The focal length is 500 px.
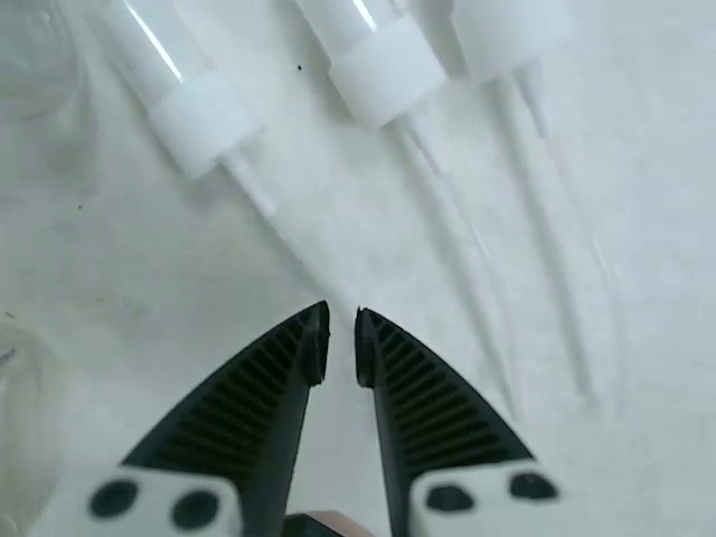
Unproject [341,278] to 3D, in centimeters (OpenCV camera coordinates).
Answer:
(-0.8, 0.3, 15.1)

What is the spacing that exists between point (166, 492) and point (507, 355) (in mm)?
113

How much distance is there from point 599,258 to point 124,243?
5.46 inches

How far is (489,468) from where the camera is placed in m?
0.082

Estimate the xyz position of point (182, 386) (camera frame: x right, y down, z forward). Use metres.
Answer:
(-0.060, 0.038, 0.164)

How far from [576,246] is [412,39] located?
74 millimetres

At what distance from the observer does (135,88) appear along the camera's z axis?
12.5cm

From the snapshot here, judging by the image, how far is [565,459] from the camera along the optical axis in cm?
17.3

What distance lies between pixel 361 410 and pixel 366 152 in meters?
0.084

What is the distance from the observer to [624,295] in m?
0.153

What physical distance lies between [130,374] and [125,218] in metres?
0.052

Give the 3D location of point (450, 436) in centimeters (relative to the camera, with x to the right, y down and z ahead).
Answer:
(1.4, 3.0, 9.0)

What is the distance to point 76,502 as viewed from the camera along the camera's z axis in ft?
0.235

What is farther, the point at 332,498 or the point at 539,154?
the point at 332,498

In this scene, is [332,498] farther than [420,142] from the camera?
Yes

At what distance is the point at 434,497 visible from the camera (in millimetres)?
75

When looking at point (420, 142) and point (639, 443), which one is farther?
point (639, 443)

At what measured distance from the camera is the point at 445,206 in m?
0.144

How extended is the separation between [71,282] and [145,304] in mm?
22

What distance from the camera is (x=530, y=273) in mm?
151

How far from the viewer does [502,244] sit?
148 millimetres
